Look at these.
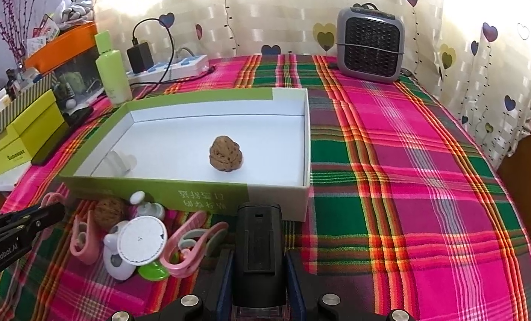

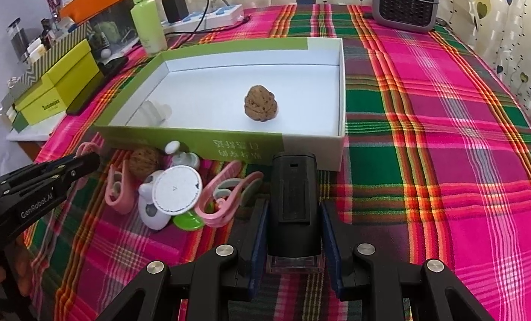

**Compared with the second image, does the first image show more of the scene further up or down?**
up

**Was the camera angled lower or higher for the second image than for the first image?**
lower

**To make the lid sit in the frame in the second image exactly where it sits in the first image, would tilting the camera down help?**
no

